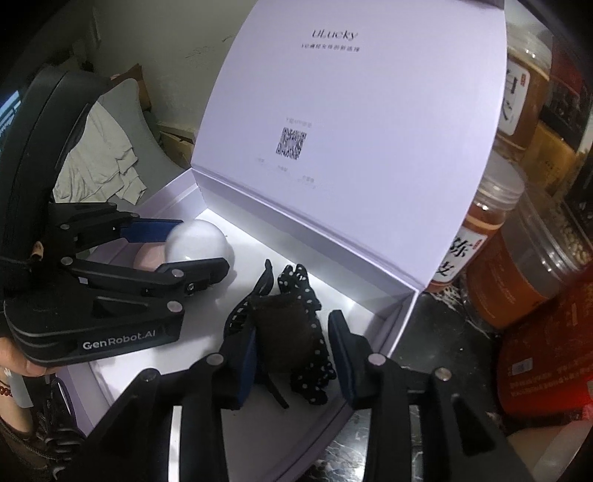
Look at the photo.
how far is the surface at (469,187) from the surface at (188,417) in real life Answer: 147 millimeters
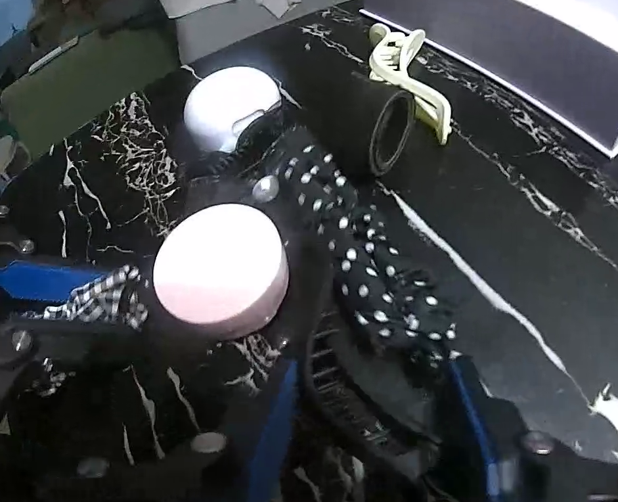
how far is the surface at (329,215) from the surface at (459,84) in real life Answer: 138 millimeters
